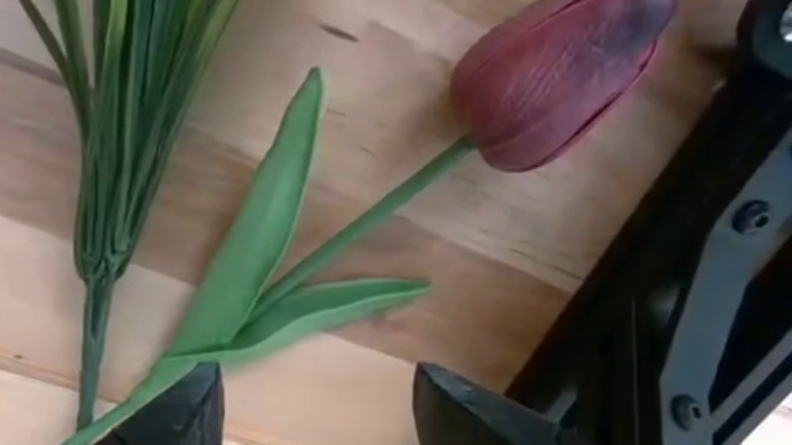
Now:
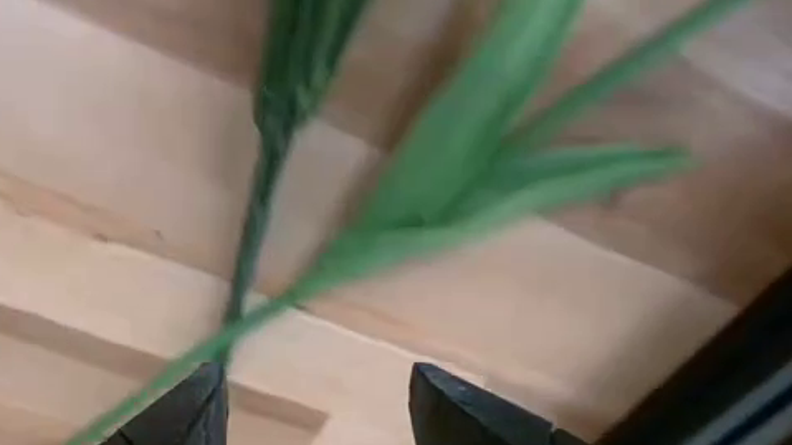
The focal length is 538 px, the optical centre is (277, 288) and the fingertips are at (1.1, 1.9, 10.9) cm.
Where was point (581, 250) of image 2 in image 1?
[365, 356]
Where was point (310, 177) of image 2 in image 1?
[136, 308]
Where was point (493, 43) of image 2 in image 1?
[248, 220]
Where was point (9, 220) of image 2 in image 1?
out of view
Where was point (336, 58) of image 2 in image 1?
[136, 229]
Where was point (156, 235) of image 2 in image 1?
[13, 358]
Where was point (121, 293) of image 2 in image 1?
out of view
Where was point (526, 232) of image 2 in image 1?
[318, 345]
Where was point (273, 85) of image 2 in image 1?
[88, 251]
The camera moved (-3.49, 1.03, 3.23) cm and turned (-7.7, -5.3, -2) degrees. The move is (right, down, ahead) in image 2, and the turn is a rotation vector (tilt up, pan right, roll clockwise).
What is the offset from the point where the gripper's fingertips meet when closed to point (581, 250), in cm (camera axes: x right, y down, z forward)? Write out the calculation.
In image 1: (365, 356)
Lens distortion: small
With the camera's turn undone = (365, 356) rotated by (7.7, 5.3, 2) degrees = (415, 288)
Shift in x = 415 − 581 = -166 px
Pixels from centre = 415 − 277 = 138 px
Depth = (focal length × move right − pixels from centre × move ahead) ÷ shift = (538 × (-3.49) − 138 × 3.23) ÷ (-166) = (-1877.62 − 445.74) ÷ (-166) = -2323.36 ÷ (-166) = 14.0 cm
Right of the camera = (x − centre x) × depth ÷ focal length = (581 − 277) × 14.0 ÷ 538 = 7.9 cm
Down from the camera = (y − centre y) × depth ÷ focal length = (250 − 288) × 14.0 ÷ 538 = -1.0 cm
From the fingertips = (right, down, depth) − fingertips = (7.9, -1.0, 14.0) − (1.1, 1.9, 10.9) = (6.8, -2.9, 3.1) cm
Between the fingers? no
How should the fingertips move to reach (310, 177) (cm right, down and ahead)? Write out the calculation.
In image 1: (136, 308)
Lens distortion: small
With the camera's turn undone = (136, 308) rotated by (7.7, 5.3, 2) degrees = (188, 232)
Shift in x = 188 − 310 = -122 px
Pixels from centre = 188 − 277 = -89 px
Depth = (focal length × move right − pixels from centre × move ahead) ÷ shift = (538 × (-3.49) − (-89) × 3.23) ÷ (-122) = (-1877.62 − (-287.47)) ÷ (-122) = -1590.15 ÷ (-122) = 13.0 cm
Right of the camera = (x − centre x) × depth ÷ focal length = (310 − 277) × 13.0 ÷ 538 = 0.8 cm
Down from the camera = (y − centre y) × depth ÷ focal length = (177 − 288) × 13.0 ÷ 538 = -2.7 cm
From the fingertips = (right, down, depth) − fingertips = (0.8, -2.7, 13.0) − (1.1, 1.9, 10.9) = (-0.3, -4.6, 2.1) cm
Between the fingers? no
